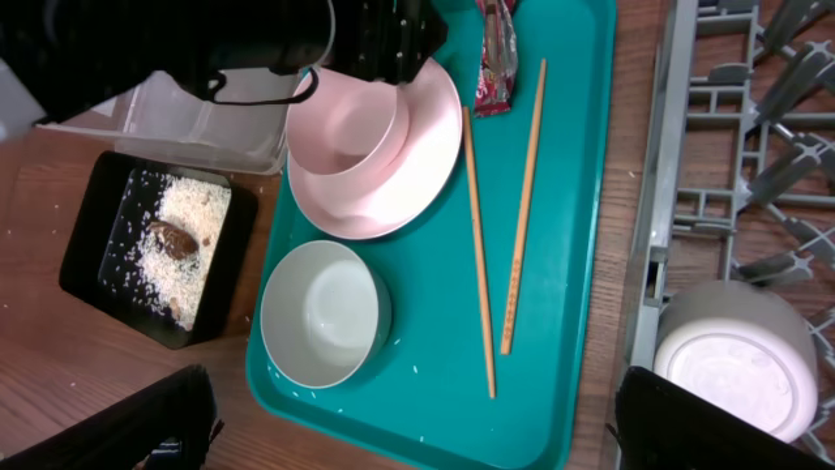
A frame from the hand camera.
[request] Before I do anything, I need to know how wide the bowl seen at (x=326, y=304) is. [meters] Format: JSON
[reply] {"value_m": 0.113}
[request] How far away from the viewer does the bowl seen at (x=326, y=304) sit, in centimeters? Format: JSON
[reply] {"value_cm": 39.8}
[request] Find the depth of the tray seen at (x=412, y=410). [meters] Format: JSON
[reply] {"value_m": 0.349}
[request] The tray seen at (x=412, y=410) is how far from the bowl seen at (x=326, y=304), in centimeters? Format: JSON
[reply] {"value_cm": 12.3}
